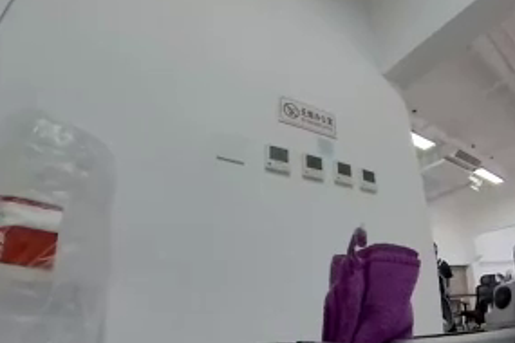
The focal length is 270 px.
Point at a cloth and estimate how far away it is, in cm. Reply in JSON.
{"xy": [371, 295], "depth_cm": 13.5}
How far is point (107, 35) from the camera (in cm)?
69.9
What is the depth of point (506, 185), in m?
4.742
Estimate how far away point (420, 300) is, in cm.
104.1
